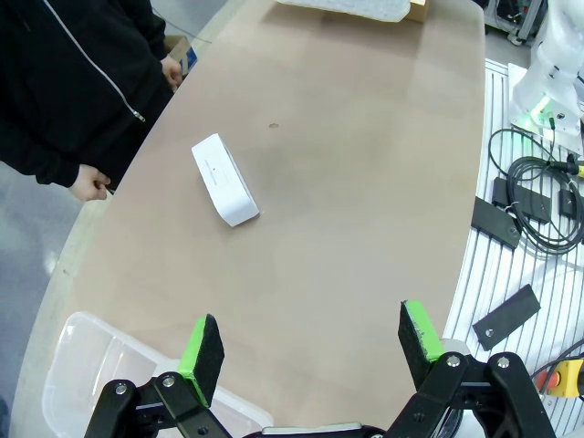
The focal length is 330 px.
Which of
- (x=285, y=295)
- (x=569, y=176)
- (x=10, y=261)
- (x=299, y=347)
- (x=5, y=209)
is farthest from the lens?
(x=5, y=209)

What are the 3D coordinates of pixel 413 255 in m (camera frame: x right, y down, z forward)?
(0.176, 0.045, 0.453)

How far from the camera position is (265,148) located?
54.4 centimetres

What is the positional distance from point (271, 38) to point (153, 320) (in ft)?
1.983

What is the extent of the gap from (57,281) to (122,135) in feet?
4.560

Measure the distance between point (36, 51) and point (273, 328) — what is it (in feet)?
2.055

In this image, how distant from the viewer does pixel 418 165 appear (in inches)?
19.60

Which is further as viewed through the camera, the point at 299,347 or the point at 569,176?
the point at 569,176

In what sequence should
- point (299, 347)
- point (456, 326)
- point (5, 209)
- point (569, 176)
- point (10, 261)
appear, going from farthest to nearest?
point (5, 209), point (10, 261), point (569, 176), point (456, 326), point (299, 347)

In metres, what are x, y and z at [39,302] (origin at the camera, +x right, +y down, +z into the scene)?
(-1.451, 0.454, 1.475)

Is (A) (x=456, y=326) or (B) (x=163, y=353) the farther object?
(A) (x=456, y=326)

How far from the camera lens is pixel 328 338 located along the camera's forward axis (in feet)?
1.412

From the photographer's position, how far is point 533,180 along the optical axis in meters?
0.600

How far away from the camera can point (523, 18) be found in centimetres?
143.1

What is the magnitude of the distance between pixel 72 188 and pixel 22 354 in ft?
5.238

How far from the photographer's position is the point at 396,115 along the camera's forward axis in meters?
0.534

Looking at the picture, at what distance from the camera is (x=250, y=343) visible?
0.441m

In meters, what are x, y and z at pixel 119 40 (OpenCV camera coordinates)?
(-0.356, -0.380, 0.547)

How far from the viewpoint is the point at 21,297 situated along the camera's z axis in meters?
1.490

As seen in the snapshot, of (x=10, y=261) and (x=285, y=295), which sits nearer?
(x=285, y=295)

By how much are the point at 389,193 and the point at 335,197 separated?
0.273 ft

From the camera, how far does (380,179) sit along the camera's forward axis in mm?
498

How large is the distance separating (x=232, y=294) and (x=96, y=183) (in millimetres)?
475
